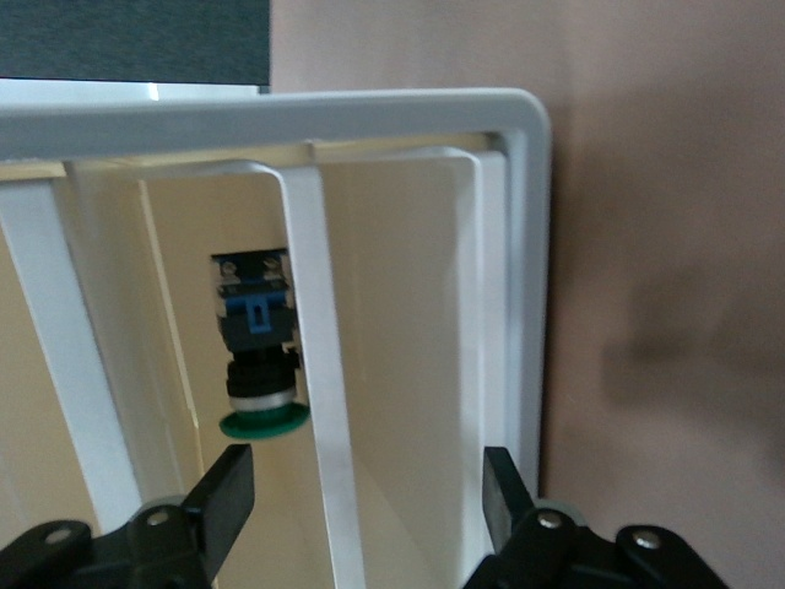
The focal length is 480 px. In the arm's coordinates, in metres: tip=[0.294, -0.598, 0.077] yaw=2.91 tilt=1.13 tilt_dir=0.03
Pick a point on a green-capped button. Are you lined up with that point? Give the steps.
Green-capped button: pixel (256, 367)
Where the gripper would land if it went straight down: (366, 479)
Error right in the image: about -0.057 m
Error up in the image: about 0.024 m
Image right, in the arm's axes = (cos(yaw), sin(yaw)) = (cos(2.91), sin(2.91)) = (-0.973, 0.230)
Image up, in the arm's axes = (-sin(yaw), cos(yaw)) = (-0.230, -0.973)
Move = error right * image right + error up * image up = -0.057 * (-0.973, 0.230) + 0.024 * (-0.230, -0.973) = (0.050, -0.036) m
New position = tip + move = (0.294, -0.598) + (0.050, -0.036) = (0.344, -0.634) m
Distance to move = sqrt(0.050^2 + (-0.036)^2) = 0.062 m
Lined up (within 0.02 m)? 0.062 >= 0.02, so no
